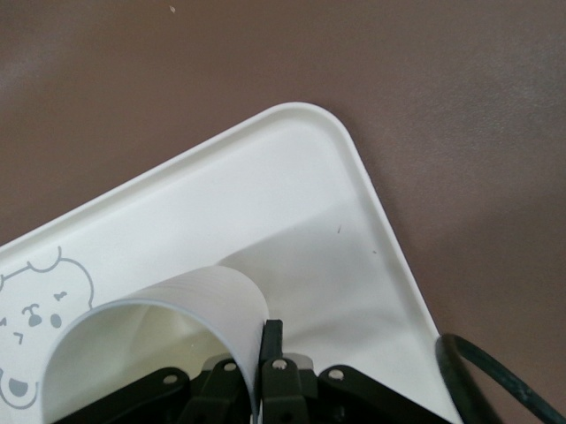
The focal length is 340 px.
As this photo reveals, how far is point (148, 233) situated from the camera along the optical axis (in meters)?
0.21

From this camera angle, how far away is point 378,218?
0.616 feet

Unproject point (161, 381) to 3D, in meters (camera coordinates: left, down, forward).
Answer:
(0.039, 0.053, 0.107)

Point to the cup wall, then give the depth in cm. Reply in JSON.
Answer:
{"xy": [221, 300], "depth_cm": 13.4}

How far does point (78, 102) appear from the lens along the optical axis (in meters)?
0.22

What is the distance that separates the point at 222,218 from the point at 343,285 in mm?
81

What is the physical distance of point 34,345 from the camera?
230mm

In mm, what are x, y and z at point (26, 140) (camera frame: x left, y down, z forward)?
(175, -49, 230)

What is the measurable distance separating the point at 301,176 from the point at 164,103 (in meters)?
0.10

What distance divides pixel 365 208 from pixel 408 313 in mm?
62

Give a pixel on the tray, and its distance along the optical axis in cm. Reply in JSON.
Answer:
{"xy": [293, 195], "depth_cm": 19.6}

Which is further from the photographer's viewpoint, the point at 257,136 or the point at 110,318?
the point at 257,136

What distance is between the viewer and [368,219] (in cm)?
18.9

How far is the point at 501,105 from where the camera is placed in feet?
0.59

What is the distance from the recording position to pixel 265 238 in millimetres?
200

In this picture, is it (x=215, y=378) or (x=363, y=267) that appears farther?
(x=363, y=267)

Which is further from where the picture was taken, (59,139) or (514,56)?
(59,139)

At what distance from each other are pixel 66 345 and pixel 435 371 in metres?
0.18

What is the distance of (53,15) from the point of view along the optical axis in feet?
0.73
